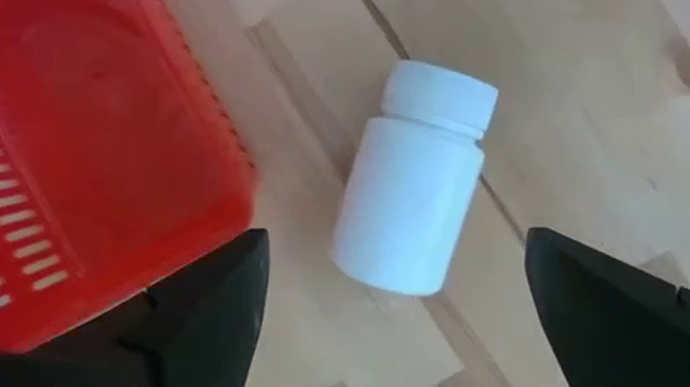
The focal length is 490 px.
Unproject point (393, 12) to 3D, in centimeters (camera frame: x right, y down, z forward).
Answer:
(1.8, -6.8, 17.9)

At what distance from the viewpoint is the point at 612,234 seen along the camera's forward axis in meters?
0.177

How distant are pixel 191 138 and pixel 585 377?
16.1cm

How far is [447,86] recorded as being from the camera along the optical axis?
0.466ft

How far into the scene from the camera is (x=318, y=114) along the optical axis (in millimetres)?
188

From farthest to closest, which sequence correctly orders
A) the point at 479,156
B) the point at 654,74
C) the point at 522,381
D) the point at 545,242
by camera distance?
the point at 522,381 > the point at 654,74 > the point at 479,156 > the point at 545,242

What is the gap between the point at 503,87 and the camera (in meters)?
0.176

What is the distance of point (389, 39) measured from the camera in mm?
181

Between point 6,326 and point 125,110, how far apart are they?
0.087 meters

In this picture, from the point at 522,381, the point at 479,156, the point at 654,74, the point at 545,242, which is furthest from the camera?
the point at 522,381

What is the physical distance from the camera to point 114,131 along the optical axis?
20.0 cm

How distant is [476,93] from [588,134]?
60 mm

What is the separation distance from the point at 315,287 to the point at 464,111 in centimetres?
9.5

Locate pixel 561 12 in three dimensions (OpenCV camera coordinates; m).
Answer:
(0.078, -0.065, 0.170)

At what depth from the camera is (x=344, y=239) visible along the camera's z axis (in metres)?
0.153

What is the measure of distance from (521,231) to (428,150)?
0.206ft

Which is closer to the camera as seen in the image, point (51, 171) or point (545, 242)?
point (545, 242)

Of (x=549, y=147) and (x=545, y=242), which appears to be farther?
(x=549, y=147)

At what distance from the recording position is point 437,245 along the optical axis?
149mm

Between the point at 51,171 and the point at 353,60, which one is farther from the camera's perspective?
the point at 51,171

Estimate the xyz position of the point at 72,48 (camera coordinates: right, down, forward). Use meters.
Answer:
(-0.110, -0.059, 0.199)

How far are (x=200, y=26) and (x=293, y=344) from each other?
0.434 ft

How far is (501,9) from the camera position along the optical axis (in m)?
0.173
